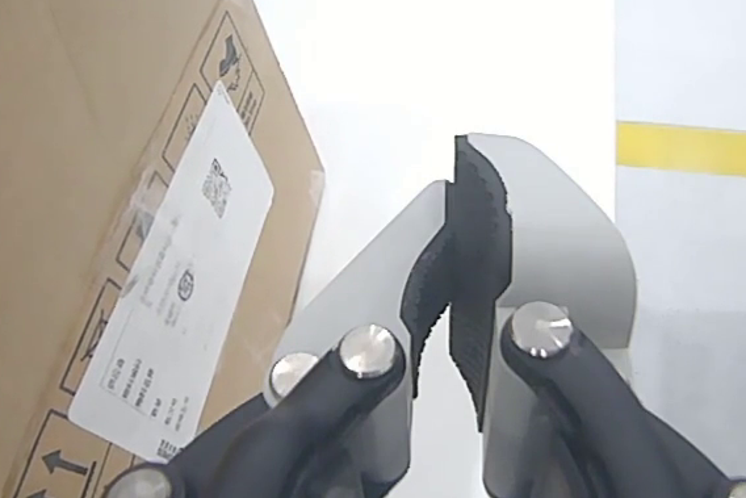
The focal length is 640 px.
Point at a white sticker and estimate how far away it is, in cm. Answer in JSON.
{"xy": [154, 360], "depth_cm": 21.6}
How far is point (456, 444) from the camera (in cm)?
29.5
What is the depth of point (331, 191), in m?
0.379
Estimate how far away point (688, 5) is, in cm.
132.5
